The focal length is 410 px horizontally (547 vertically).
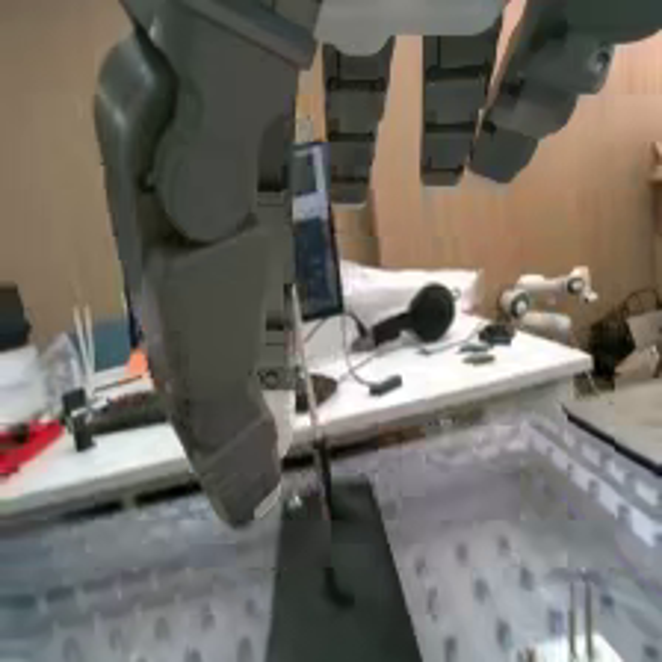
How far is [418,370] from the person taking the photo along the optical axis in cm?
78.8

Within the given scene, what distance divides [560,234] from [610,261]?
0.404m

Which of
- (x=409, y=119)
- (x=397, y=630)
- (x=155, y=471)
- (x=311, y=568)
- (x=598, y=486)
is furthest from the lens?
(x=409, y=119)

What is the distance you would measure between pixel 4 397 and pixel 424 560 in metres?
1.275

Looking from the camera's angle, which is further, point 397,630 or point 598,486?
point 598,486

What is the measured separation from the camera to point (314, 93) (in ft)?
8.535

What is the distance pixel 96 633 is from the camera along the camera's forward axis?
233 millimetres

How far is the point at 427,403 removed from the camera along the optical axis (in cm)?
65.4

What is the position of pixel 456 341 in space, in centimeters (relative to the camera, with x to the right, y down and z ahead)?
(27.2, 2.0, 90.9)

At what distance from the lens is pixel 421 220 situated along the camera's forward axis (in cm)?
250.2

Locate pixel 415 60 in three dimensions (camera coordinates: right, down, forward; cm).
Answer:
(48.5, -123.2, 244.7)

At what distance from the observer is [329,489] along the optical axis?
0.285 metres

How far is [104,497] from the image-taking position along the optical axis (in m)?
0.643

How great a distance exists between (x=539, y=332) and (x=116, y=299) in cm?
268.4

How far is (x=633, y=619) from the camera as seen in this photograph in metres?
0.179

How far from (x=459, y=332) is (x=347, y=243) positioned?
5.882 ft

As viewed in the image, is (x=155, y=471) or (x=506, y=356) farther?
(x=506, y=356)

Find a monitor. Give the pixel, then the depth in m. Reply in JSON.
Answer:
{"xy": [317, 223], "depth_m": 0.973}
